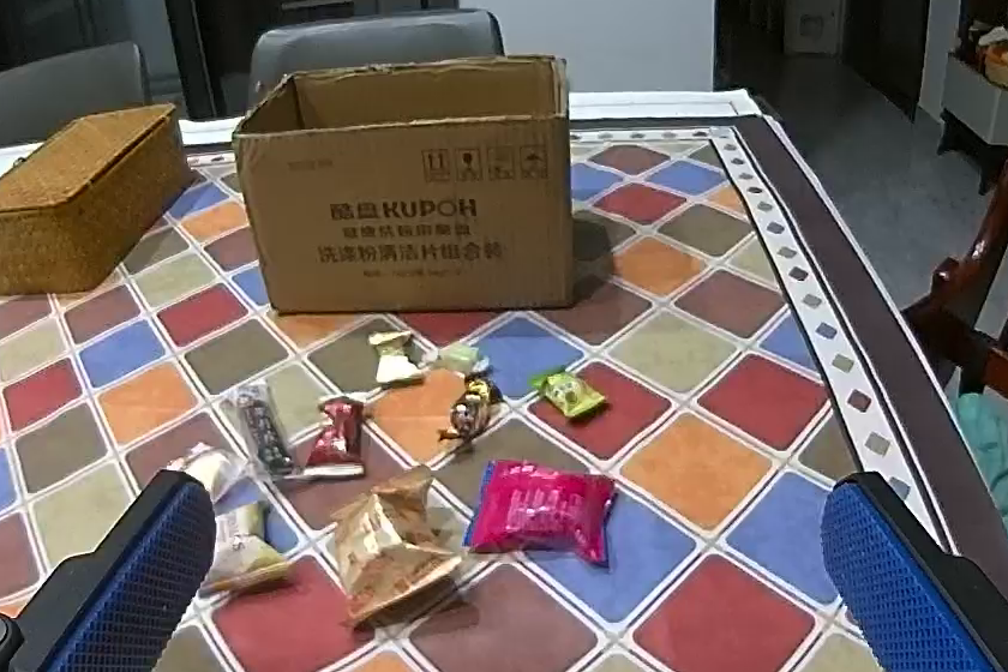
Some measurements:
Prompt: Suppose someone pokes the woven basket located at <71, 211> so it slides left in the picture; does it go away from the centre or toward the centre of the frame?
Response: away from the centre

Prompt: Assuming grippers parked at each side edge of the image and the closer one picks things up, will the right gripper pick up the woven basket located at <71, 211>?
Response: no

